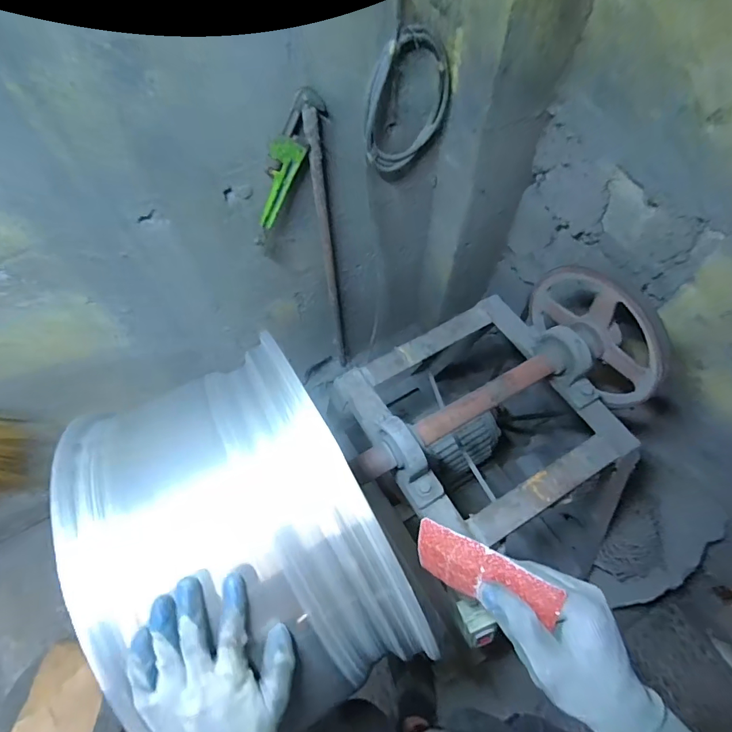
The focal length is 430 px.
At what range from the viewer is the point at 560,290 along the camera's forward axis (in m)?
0.96

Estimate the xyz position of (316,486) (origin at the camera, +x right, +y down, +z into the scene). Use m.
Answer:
(-0.048, 0.117, 0.417)

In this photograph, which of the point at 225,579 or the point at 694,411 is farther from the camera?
the point at 694,411

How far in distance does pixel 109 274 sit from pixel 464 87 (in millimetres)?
692

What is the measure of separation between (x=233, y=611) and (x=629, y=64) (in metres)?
0.89

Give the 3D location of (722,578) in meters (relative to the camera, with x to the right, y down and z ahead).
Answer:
(0.794, 0.473, 0.957)

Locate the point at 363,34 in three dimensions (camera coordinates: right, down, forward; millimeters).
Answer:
(-3, -499, 647)

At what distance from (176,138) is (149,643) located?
0.63 m

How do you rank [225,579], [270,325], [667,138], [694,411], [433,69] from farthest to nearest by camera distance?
1. [270,325]
2. [694,411]
3. [433,69]
4. [667,138]
5. [225,579]

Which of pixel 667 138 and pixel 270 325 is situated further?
pixel 270 325

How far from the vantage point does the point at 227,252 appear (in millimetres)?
829

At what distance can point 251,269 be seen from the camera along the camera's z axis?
893 mm

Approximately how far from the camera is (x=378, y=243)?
1017mm

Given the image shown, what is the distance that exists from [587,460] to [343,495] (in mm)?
457

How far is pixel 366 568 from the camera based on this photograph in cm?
41.3

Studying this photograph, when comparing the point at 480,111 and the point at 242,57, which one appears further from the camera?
the point at 480,111

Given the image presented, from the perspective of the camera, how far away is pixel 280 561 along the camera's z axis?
0.40m

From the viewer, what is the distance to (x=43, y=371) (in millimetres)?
809

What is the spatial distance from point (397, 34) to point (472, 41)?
13.2 cm

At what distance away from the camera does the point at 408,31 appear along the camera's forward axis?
0.64 meters

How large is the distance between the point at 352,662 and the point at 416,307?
0.98 metres

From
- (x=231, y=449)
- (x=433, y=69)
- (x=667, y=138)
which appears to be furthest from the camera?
(x=433, y=69)

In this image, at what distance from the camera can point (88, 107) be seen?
1.780 feet
